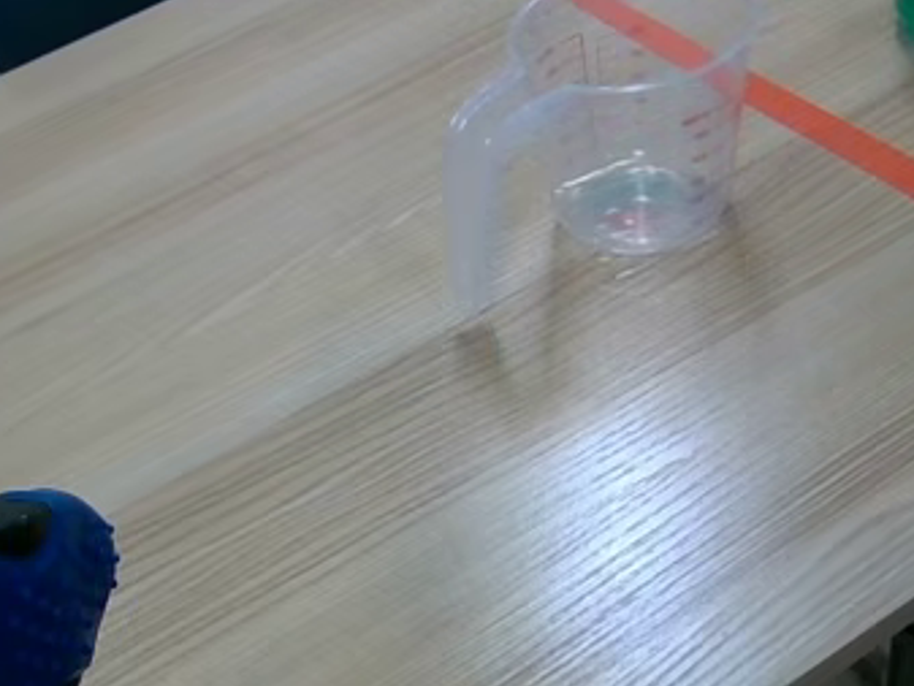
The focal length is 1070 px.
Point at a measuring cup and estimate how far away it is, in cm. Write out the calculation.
Pixel: (633, 134)
Edge pixels: (445, 174), (745, 72)
Apparent size = √((745 - 445)² + (174 - 72)²) = 317 px
True size ≈ 11.4 cm
Distance = focal length · true size / apparent size = 1070 · 11.4 / 317 = 38.5 cm
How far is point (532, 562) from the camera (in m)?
0.356
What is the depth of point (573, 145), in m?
0.402
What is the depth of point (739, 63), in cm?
38.1
